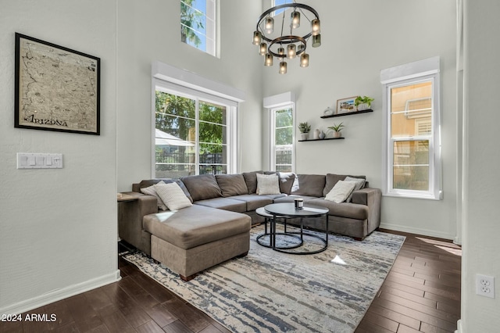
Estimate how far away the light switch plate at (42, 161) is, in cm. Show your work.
Edges: (16, 161), (63, 161)
Actual size: about 36.3 cm
Size in the image = 63 - 16 = 47 px
Focal length: about 240 px
Distance from the camera = focal length * actual size / size in the image = 240 * 36.3 / 47 = 185.4 cm
